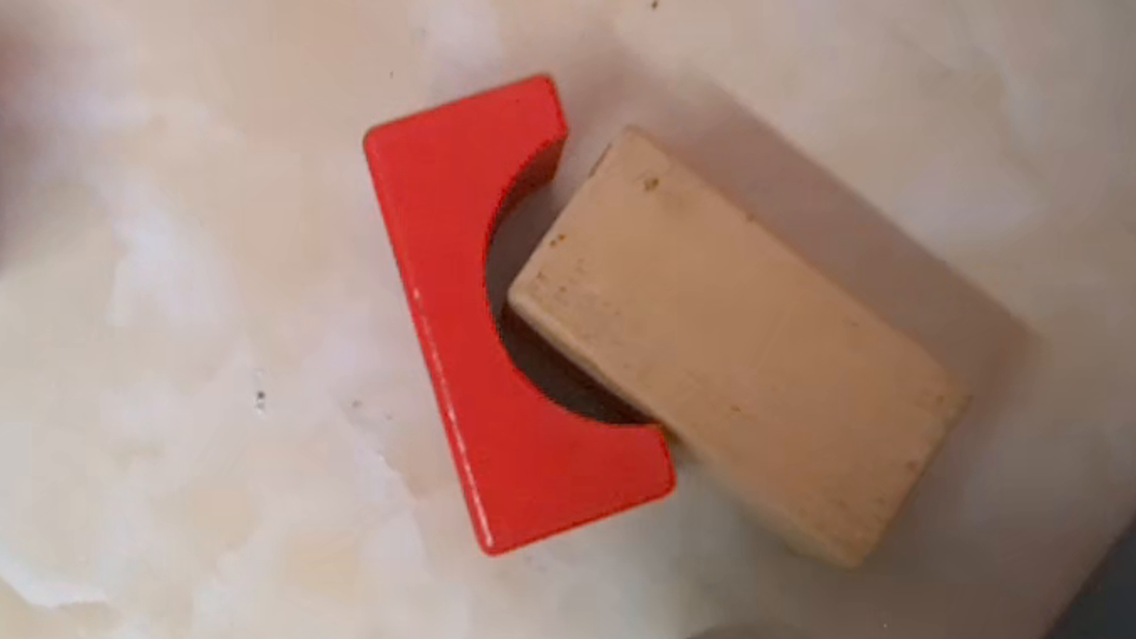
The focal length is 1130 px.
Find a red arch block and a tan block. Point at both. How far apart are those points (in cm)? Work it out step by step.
Red arch block: at (557, 470), depth: about 15.2 cm
Tan block: at (815, 407), depth: about 15.3 cm
Offset in the image plane: about 3.6 cm
Depth offset = 15.3 - 15.2 = 0.1 cm
Distance = sqrt(offset in the image plane^2 + depth offset^2) = sqrt(3.6^2 + 0.1^2) = 3.6 cm
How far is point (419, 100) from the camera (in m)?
0.186
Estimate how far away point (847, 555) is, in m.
0.151
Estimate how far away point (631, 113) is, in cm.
18.7
